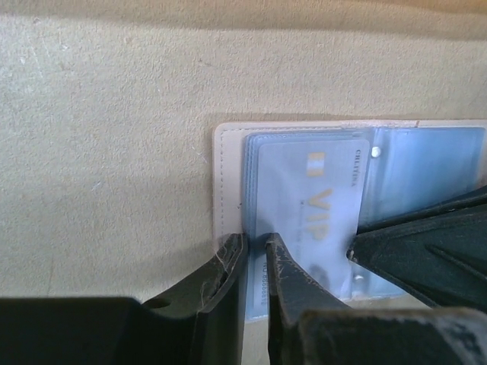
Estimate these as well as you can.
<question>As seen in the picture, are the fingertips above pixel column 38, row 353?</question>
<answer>yes</answer>
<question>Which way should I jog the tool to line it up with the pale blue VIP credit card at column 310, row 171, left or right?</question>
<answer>right</answer>
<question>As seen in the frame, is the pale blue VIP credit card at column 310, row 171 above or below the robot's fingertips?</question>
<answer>above</answer>
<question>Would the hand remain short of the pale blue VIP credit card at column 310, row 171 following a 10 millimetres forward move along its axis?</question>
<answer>yes</answer>
